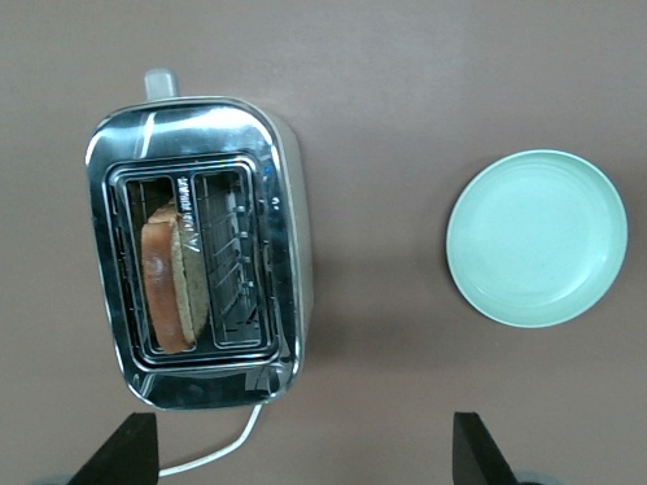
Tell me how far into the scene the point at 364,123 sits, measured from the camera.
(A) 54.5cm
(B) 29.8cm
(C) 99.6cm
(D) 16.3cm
(A) 54.5cm
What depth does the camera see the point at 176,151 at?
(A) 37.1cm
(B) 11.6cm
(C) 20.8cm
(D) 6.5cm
(A) 37.1cm
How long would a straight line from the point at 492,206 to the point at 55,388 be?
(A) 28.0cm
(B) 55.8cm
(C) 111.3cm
(B) 55.8cm
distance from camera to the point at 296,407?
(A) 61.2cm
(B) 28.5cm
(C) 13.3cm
(A) 61.2cm
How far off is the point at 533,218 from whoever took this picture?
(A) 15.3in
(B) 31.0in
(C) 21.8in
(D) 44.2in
(C) 21.8in
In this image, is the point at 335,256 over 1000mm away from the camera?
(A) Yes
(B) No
(B) No
